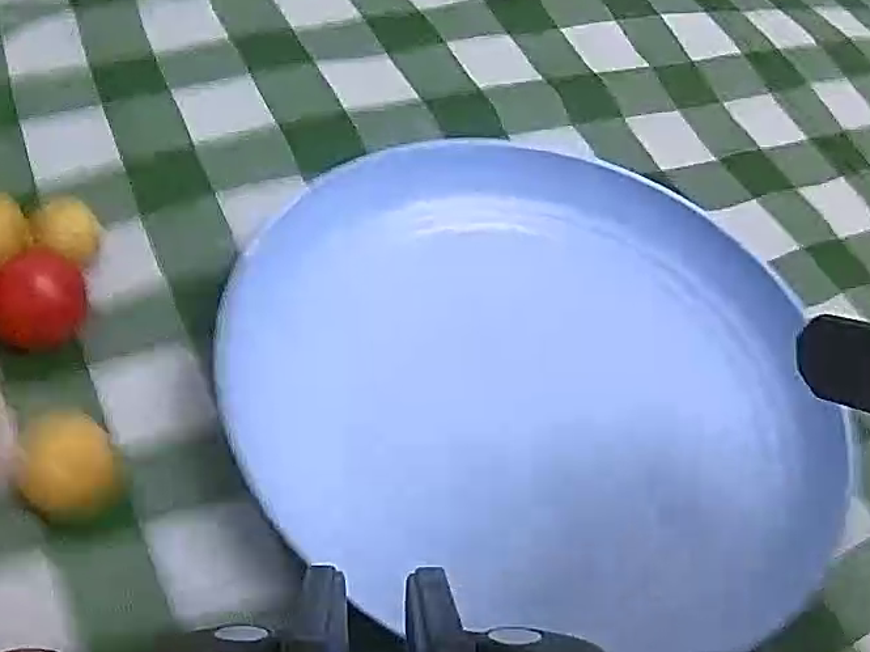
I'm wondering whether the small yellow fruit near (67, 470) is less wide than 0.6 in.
No.
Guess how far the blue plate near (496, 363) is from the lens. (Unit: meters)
0.320 m.
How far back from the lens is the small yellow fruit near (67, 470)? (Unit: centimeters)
25.8 cm.
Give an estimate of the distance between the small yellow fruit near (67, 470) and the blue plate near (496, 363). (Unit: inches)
5.6 in.
